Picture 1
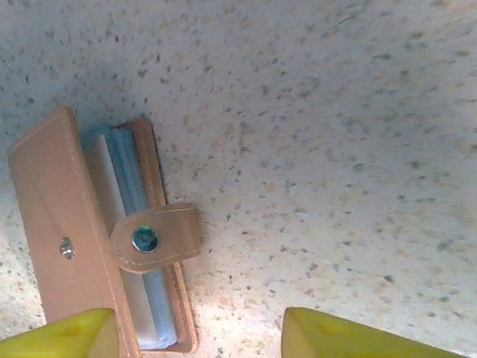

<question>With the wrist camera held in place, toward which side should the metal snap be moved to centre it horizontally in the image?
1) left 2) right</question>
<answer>2</answer>
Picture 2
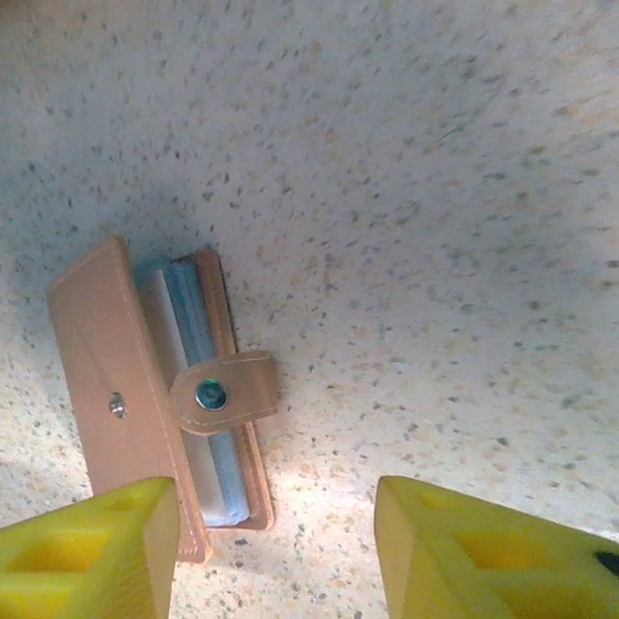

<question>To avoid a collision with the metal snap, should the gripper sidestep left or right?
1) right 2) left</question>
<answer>1</answer>
